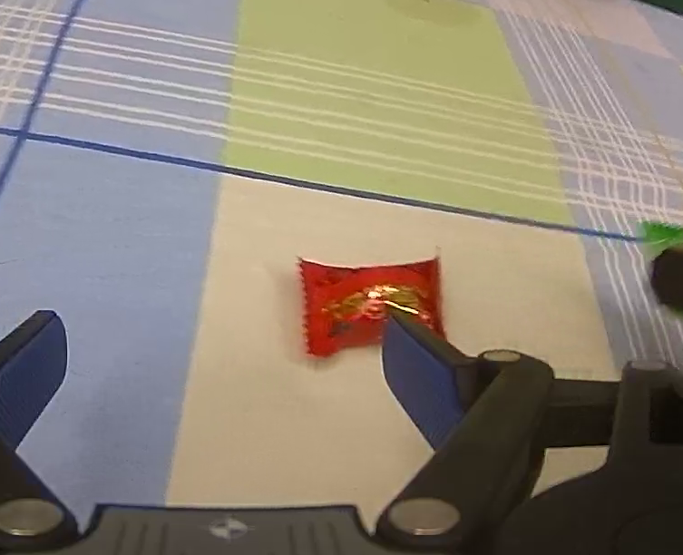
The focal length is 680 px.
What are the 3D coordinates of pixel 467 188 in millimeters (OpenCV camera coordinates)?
(52, -35, 275)

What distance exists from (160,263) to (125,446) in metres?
0.07

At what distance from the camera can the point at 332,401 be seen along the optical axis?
0.658ft

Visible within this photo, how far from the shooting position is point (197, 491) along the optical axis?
173 millimetres

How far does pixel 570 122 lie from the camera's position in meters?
0.33

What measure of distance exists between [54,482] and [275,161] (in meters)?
0.14

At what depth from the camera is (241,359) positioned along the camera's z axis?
0.660 feet

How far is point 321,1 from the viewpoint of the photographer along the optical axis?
0.34 m

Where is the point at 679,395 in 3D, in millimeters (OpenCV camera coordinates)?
(49, 18, 88)

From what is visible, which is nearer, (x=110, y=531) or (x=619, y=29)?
(x=110, y=531)

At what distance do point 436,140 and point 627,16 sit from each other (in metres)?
0.26

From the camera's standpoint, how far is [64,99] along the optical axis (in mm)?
245

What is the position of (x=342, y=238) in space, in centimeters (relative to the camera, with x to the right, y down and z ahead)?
(0.0, -1.4, 24.1)

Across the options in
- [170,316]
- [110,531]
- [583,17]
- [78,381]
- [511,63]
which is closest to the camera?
[110,531]

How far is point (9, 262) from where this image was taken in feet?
0.65

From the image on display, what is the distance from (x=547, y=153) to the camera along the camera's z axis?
0.30m

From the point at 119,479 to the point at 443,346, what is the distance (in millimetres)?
98

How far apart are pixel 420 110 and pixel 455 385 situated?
0.699ft

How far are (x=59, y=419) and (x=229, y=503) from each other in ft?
0.17

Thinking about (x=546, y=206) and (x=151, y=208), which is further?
(x=546, y=206)

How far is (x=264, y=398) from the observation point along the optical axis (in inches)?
7.69

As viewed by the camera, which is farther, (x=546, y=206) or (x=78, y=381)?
(x=546, y=206)

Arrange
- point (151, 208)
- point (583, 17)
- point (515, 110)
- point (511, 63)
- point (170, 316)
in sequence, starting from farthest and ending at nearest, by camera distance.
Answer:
1. point (583, 17)
2. point (511, 63)
3. point (515, 110)
4. point (151, 208)
5. point (170, 316)
